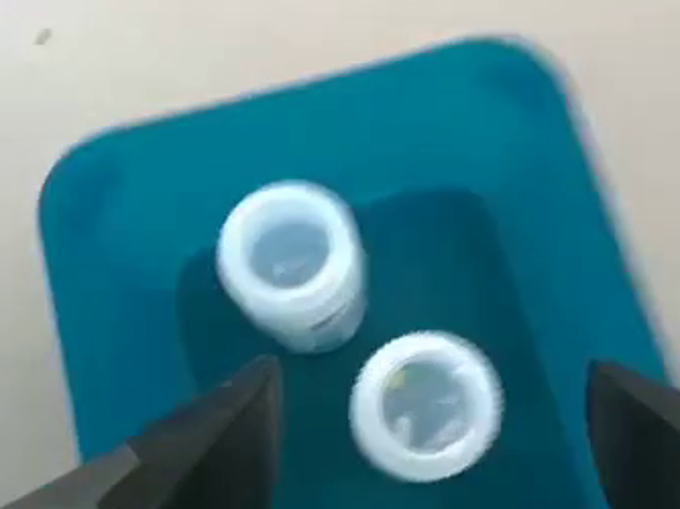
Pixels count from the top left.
Between the white cap seen at <414, 457> and the blue bin, which is at greater depth?
(A) the white cap
(B) the blue bin
B
I'm wondering whether the white cap seen at <414, 457> is less wide than 5.6 cm.
(A) No
(B) Yes
B
How far are the blue bin seen at <436, 135> and the white cap seen at <414, 457> from each other?
(A) 10 cm
(B) 6 cm
A
